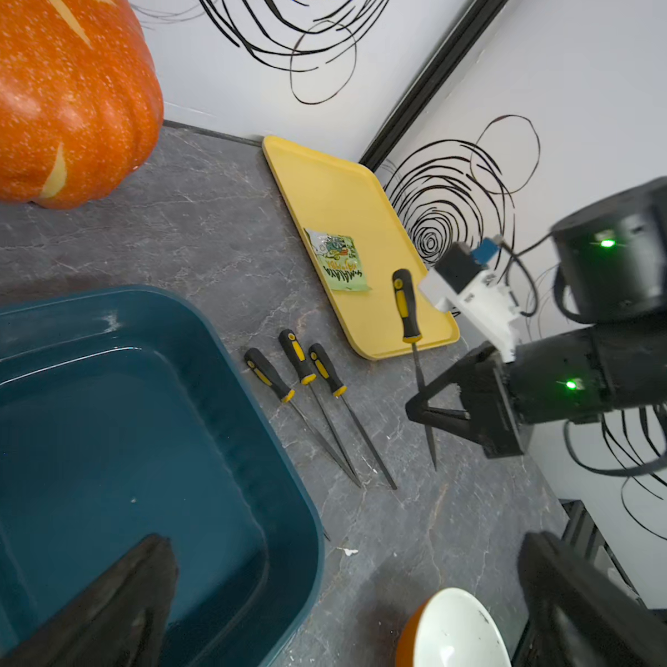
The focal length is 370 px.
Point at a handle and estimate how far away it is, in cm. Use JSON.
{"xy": [259, 364], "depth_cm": 36.8}
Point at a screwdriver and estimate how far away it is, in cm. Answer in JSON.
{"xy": [318, 353], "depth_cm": 42.4}
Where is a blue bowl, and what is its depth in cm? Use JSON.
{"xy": [88, 424], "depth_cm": 26.8}
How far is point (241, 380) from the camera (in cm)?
28.8
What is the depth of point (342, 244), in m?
0.562
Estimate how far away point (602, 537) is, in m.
0.634
